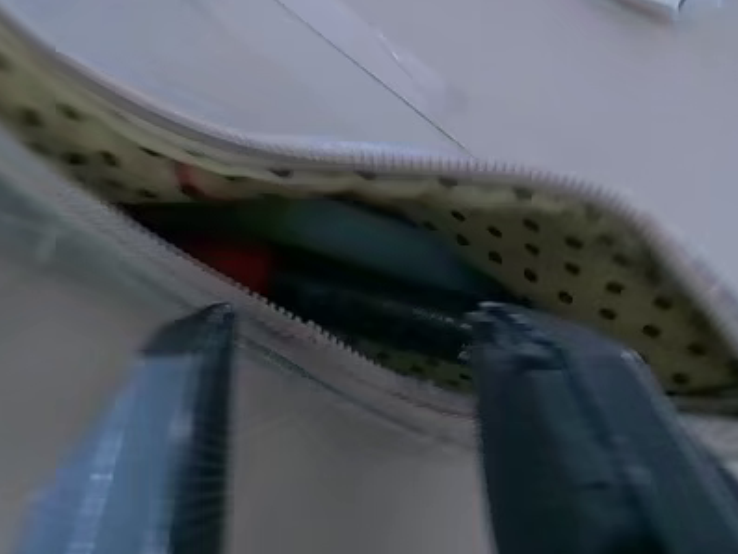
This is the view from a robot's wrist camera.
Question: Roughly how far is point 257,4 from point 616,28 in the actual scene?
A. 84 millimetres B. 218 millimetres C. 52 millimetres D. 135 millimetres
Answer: B

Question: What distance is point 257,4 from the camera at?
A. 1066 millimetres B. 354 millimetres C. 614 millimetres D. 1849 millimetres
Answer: B

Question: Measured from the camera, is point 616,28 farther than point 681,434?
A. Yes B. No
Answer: A

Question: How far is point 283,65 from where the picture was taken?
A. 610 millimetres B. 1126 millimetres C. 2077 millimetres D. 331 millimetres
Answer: D

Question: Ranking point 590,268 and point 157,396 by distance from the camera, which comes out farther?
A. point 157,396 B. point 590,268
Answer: B

